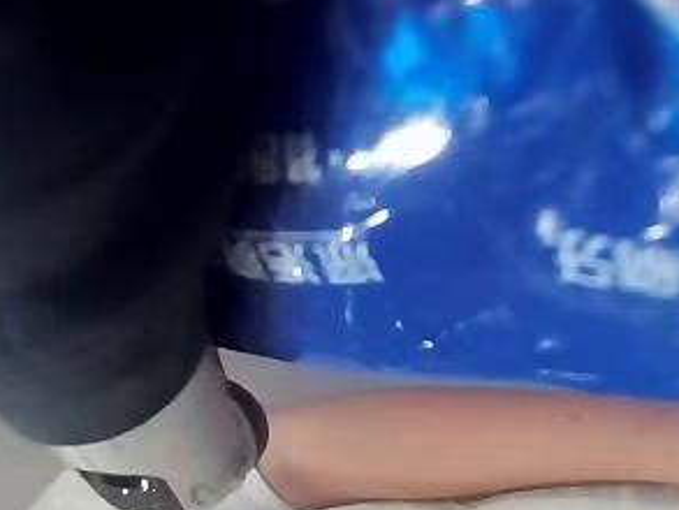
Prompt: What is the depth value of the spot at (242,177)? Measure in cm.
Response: 7.9 cm.

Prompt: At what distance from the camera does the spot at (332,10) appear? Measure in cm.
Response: 7.2 cm.

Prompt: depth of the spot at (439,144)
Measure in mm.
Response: 77 mm.

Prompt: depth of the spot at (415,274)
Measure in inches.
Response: 3.1 in.

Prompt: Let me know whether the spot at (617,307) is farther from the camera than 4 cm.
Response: Yes.

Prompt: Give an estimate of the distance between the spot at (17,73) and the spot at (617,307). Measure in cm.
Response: 5.6 cm.

